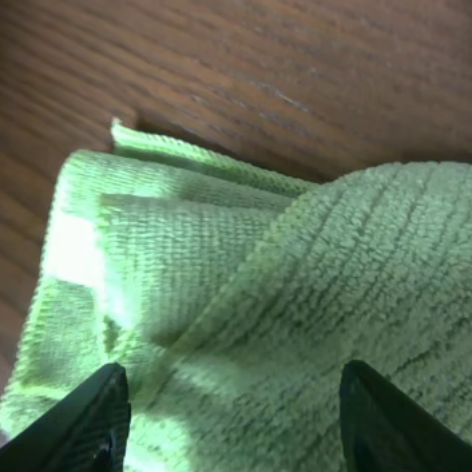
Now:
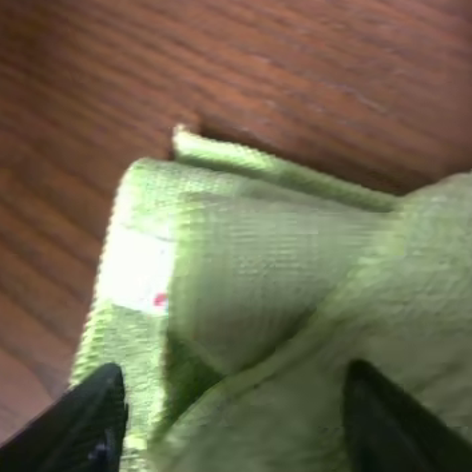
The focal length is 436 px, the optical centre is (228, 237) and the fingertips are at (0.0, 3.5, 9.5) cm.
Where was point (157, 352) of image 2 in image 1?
[96, 321]
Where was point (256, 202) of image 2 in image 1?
[162, 205]
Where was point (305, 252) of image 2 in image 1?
[206, 250]
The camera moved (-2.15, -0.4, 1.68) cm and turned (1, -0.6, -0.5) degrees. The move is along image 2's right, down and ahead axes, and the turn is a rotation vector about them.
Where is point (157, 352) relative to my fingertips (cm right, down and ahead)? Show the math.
Same point in image 1: (96, 321)
Lens distortion: small
Without the rotation = (96, 321) rotated by (-1, 0.6, 0.5) degrees = (100, 328)
Parallax in x = 100 - 157 = -57 px
Pixels from centre = 100 - 228 = -128 px
Depth = (focal length * move right - pixels from centre * move ahead) / parallax = (436 * (-2.15) - (-128) * 1.68) / (-57) = (-937.4 - (-215.04)) / (-57) = -722.36 / (-57) = 12.7 cm
Right of the camera = (x - centre x) * depth / focal length = (157 - 228) * 12.7 / 436 = -2.1 cm
Down from the camera = (y - centre y) * depth / focal length = (352 - 237) * 12.7 / 436 = 3.3 cm
From the fingertips = (right, down, depth) - fingertips = (-2.1, 3.3, 12.7) - (0.0, 3.5, 9.5) = (-2.1, -0.2, 3.2) cm
Is that point where the fingertips would close? no
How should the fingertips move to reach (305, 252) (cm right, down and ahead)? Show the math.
Same point in image 1: (206, 250)
Lens distortion: small
Without the rotation = (206, 250) rotated by (-1, 0.6, 0.5) degrees = (210, 257)
Parallax in x = 210 - 305 = -95 px
Pixels from centre = 210 - 228 = -18 px
Depth = (focal length * move right - pixels from centre * move ahead) / parallax = (436 * (-2.15) - (-18) * 1.68) / (-95) = (-937.4 - (-30.24)) / (-95) = -907.16 / (-95) = 9.5 cm
Right of the camera = (x - centre x) * depth / focal length = (305 - 228) * 9.5 / 436 = 1.7 cm
Down from the camera = (y - centre y) * depth / focal length = (252 - 237) * 9.5 / 436 = 0.3 cm
From the fingertips = (right, down, depth) - fingertips = (1.7, 0.3, 9.5) - (0.0, 3.5, 9.5) = (1.7, -3.2, 0.0) cm
Is that point where the fingertips would close? no
